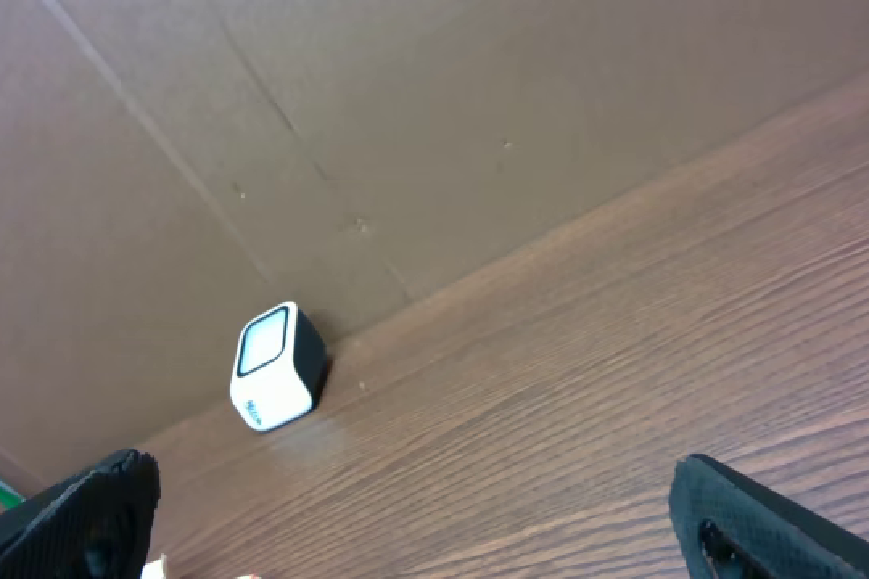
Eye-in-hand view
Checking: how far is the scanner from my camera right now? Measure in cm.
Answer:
55.9 cm
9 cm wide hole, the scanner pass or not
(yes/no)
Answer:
no
